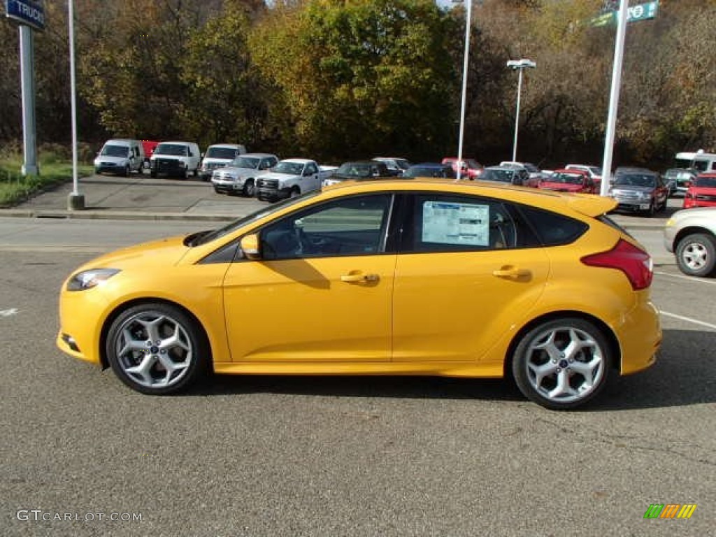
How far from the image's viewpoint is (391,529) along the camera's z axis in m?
2.96

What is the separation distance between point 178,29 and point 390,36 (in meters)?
15.3

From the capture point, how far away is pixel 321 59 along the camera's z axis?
42188 millimetres

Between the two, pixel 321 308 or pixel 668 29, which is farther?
pixel 668 29

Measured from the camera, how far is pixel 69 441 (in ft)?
12.3

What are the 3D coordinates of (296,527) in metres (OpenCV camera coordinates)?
(-0.28, 1.20, 2.95)

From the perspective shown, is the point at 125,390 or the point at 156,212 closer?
the point at 125,390

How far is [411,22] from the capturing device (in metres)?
43.6

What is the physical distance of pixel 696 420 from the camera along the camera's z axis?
4.33 m

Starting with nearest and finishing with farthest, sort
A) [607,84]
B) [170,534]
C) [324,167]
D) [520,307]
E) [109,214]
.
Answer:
[170,534], [520,307], [109,214], [324,167], [607,84]

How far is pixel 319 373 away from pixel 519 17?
2532 inches

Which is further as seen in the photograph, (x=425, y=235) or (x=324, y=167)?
(x=324, y=167)

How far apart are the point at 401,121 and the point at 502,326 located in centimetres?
4291

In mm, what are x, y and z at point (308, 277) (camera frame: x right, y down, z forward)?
(-336, 60, 4324)

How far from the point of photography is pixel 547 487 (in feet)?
11.1

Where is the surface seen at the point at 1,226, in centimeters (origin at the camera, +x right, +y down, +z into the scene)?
(-880, -103, 1563)

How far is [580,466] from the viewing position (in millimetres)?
3627

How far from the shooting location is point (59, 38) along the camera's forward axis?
151 feet

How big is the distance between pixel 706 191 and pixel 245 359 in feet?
69.7

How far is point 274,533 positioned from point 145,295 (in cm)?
207

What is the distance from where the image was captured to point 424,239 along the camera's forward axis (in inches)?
173

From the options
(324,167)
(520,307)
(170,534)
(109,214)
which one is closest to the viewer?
(170,534)

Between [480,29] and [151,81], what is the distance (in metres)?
27.5
